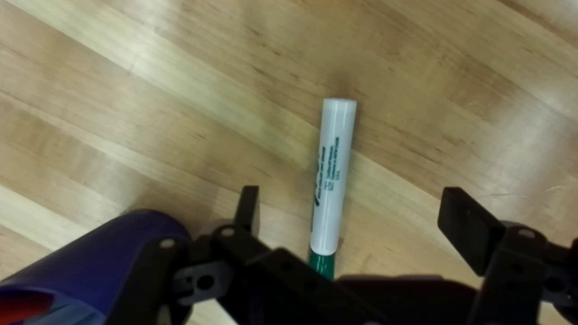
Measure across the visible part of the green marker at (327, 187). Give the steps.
True size ~ 1.7 cm
Opposite edges: (315, 186), (345, 190)
Apparent size = sqrt((345 - 315)**2 + (190 - 186)**2) = 30 px
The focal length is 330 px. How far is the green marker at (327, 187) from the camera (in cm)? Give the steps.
Distance from the camera = focal length * true size / apparent size = 330 * 1.7 / 30 = 18.7 cm
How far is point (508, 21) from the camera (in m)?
0.18
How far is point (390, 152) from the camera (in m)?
0.20
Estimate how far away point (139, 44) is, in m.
0.19
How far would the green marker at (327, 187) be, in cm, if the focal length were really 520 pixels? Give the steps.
Distance from the camera = focal length * true size / apparent size = 520 * 1.7 / 30 = 29.5 cm
